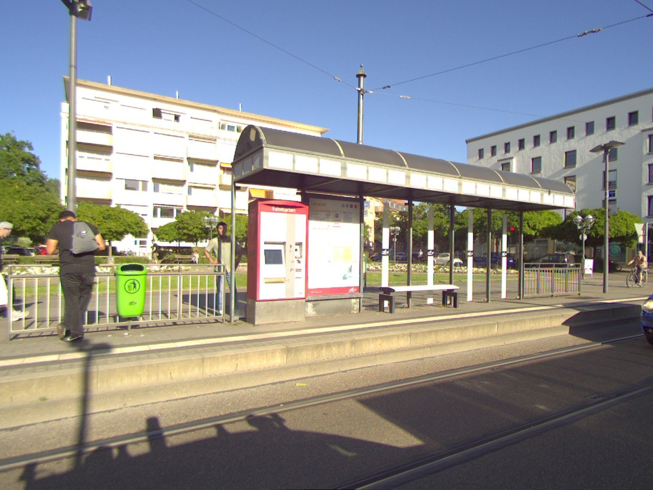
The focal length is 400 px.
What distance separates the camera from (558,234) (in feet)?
134

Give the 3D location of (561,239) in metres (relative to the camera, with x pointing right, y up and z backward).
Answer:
(24.04, 0.52, -41.28)

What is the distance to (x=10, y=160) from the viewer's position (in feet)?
195

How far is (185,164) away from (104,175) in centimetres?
882

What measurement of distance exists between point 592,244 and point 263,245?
1630 inches

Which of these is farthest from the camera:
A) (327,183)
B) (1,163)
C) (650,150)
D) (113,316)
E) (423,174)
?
(1,163)

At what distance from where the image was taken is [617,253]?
44.1m

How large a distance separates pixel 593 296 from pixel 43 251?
11989 millimetres

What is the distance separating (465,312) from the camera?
7.57 metres

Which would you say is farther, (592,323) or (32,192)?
(32,192)

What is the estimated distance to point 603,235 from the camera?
3743cm

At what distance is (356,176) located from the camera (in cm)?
630

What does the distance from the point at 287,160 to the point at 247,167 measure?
651mm

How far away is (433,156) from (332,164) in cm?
251

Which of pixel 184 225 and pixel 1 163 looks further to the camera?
pixel 1 163

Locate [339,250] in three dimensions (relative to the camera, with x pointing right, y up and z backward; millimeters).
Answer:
(252, -96, -7698)

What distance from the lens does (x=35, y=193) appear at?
2863 cm

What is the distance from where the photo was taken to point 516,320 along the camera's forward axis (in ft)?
23.6

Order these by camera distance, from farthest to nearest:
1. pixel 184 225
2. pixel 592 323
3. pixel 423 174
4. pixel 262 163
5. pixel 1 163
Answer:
pixel 1 163
pixel 184 225
pixel 592 323
pixel 423 174
pixel 262 163

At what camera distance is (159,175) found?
4690 cm

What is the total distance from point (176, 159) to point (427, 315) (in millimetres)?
47485

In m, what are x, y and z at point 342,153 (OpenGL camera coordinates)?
(0.25, 1.36, -6.23)

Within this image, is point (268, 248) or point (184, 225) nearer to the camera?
point (268, 248)
